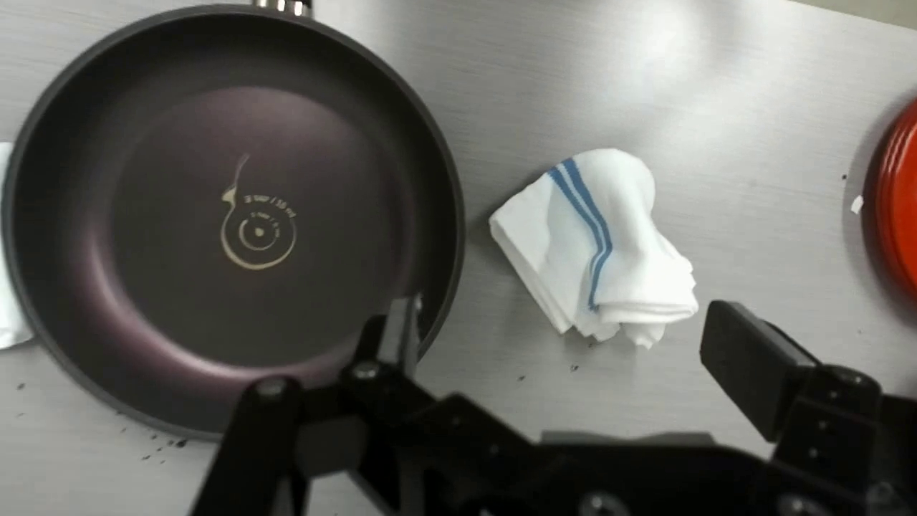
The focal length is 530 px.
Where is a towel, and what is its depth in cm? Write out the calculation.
Pixel: (603, 271)
Edge pixels: (535, 300), (653, 223)
Size in pixels = sqrt((653 - 535)^2 + (300 - 223)^2) = 141 px
Actual size: about 11.3 cm
Depth = focal length * actual size / size in pixels = 530 * 11.3 / 141 = 42.5 cm
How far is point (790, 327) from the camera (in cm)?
50.4
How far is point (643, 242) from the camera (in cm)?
39.8
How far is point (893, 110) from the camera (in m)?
0.51
